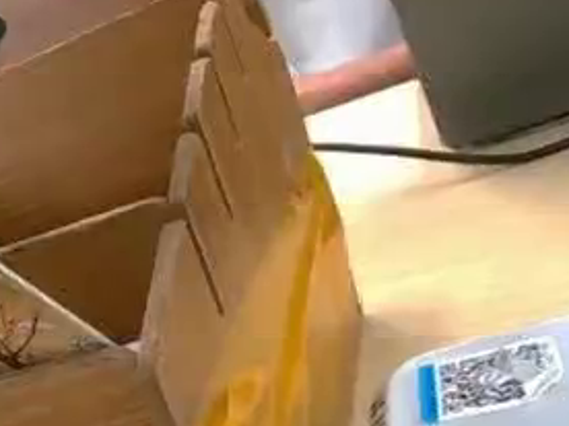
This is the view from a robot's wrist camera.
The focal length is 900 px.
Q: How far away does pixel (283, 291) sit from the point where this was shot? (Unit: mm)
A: Around 196 mm.
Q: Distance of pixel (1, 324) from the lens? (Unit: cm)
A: It's roughly 12.3 cm from the lens.
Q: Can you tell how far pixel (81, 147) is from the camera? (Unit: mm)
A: 229 mm.
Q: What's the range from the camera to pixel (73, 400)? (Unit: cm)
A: Estimated at 13.2 cm.
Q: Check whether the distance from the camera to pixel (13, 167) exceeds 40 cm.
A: no
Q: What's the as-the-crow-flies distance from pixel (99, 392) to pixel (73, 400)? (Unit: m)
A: Best guess: 0.005 m.
